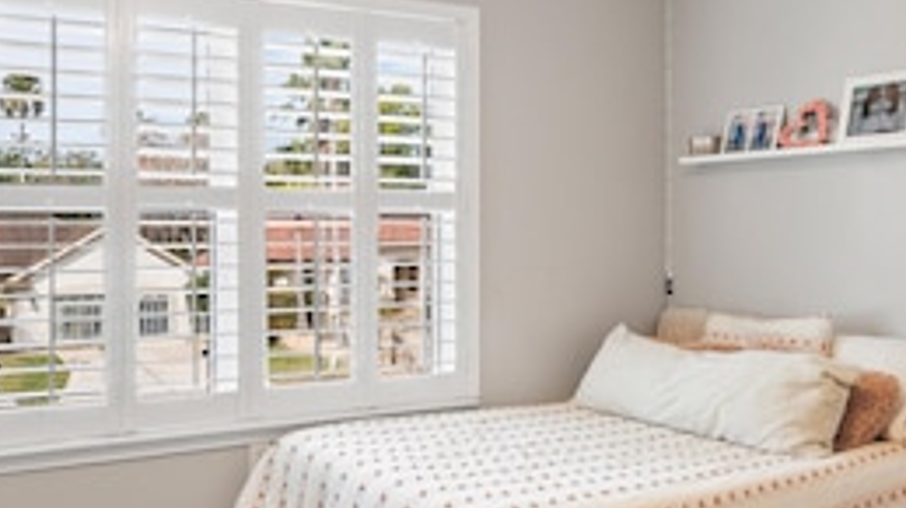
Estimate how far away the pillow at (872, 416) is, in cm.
330.6
